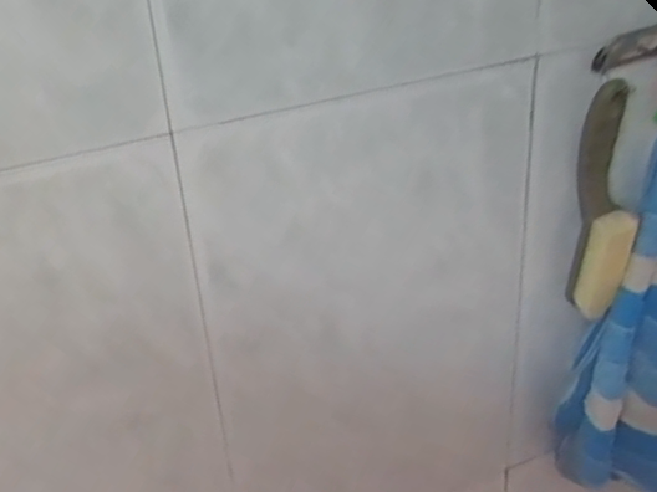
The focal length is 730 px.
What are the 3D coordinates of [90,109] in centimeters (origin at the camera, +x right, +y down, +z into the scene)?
(-15.3, -8.7, 46.1)

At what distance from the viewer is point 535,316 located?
0.722 metres

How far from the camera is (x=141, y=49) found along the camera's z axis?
0.458 m

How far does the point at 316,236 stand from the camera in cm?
57.9

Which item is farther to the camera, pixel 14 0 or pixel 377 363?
pixel 377 363

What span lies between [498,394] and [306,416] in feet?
0.694

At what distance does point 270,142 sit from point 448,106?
0.501 ft

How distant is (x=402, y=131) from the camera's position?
1.857ft

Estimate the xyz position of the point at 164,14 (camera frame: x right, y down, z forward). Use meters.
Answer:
(-0.103, -0.146, 0.457)

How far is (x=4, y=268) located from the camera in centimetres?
48.0

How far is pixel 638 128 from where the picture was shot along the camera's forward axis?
66.1 centimetres

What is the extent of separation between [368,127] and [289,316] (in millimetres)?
165

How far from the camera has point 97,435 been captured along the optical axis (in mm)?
564

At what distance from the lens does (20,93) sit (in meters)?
0.438

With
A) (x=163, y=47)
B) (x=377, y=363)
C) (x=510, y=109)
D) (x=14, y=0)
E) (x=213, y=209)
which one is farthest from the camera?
(x=377, y=363)

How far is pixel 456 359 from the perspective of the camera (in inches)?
28.01

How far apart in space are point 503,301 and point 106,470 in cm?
38.4

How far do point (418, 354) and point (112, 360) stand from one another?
0.940 ft

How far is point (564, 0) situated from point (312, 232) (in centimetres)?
32.7

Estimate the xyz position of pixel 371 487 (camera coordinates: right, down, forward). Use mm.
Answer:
(42, 241, 732)

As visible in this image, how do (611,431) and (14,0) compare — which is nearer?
(14,0)

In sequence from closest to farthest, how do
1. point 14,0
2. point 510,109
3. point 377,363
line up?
point 14,0 → point 510,109 → point 377,363

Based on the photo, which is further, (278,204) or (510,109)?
(510,109)
